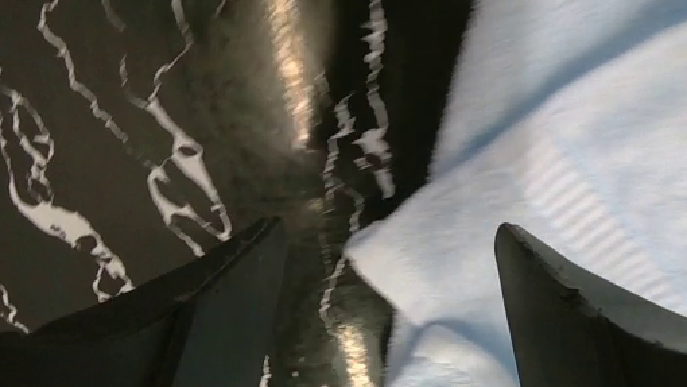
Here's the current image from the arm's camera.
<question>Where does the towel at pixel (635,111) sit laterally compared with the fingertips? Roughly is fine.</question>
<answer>right by 7 centimeters</answer>
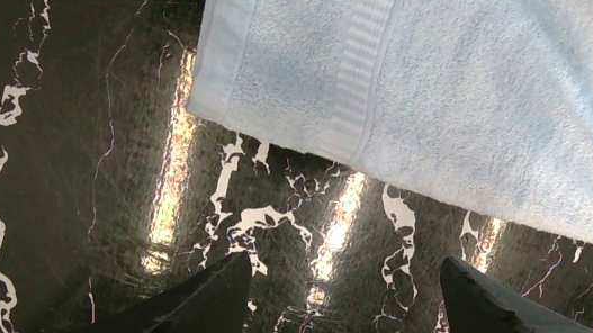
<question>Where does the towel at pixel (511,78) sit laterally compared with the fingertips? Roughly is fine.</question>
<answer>right by 9 centimeters</answer>
